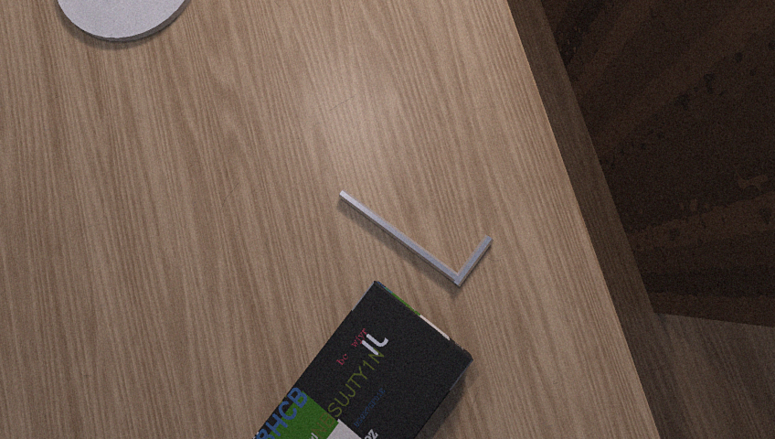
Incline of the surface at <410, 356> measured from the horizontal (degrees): 0
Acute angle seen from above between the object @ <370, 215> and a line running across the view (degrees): 37
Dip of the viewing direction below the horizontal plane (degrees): 80
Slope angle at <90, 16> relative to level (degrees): 0
